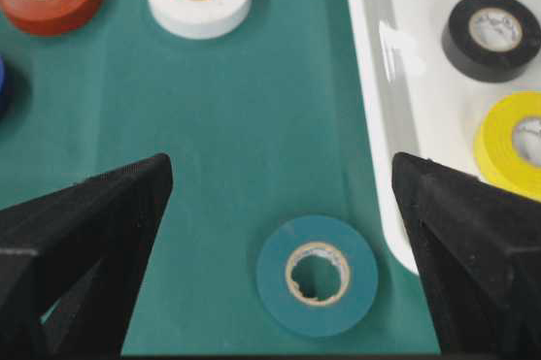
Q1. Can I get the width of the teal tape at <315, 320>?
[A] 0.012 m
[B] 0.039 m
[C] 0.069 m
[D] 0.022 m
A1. [C] 0.069 m

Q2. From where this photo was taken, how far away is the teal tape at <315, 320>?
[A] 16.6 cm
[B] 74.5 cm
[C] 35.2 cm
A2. [C] 35.2 cm

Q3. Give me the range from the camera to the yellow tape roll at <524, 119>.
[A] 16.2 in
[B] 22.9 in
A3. [A] 16.2 in

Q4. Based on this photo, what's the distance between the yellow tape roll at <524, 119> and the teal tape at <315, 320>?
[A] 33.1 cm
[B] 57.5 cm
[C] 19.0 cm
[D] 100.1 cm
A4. [C] 19.0 cm

